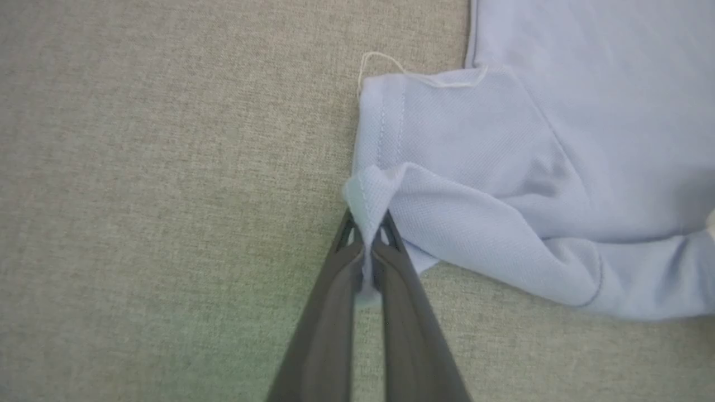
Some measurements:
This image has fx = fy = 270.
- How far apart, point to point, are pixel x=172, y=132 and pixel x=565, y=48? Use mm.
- 209 millimeters.
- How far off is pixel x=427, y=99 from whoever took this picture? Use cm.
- 12.9 centimeters.
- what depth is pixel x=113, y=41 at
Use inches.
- 4.7 inches.
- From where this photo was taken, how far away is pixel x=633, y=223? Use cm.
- 13.6 centimeters.
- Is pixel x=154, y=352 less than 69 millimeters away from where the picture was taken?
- No.
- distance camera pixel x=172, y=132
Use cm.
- 12.0 centimeters.
